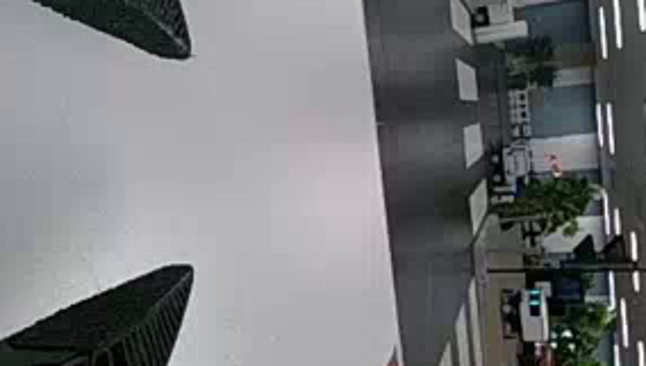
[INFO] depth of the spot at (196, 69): 0.320 m
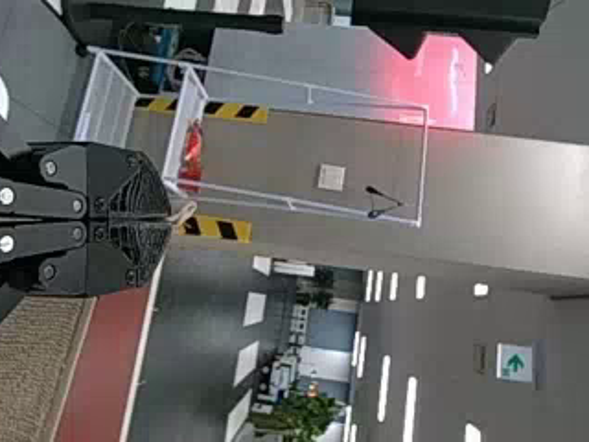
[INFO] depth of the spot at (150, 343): 2.968 m
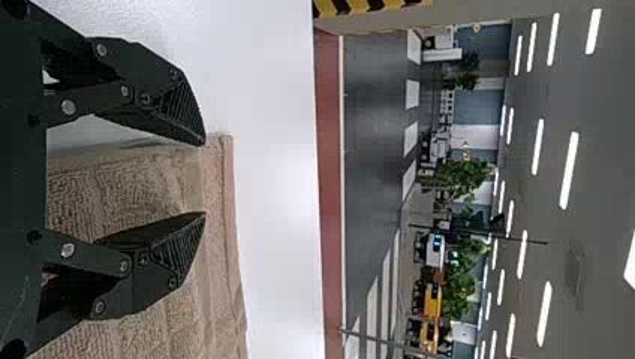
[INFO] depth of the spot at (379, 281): 4.996 m
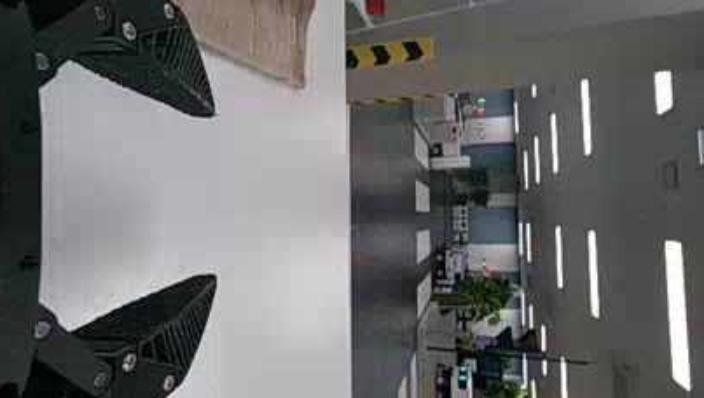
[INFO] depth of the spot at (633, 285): 4.201 m
